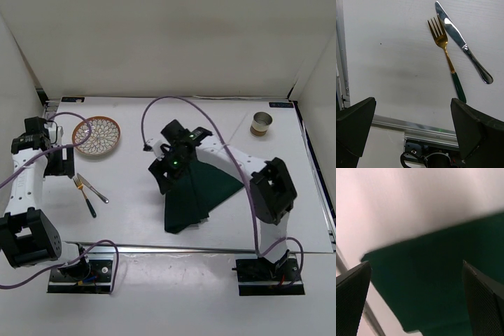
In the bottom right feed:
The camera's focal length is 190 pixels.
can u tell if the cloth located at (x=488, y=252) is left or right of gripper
right
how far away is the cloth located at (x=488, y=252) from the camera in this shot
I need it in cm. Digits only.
21.4
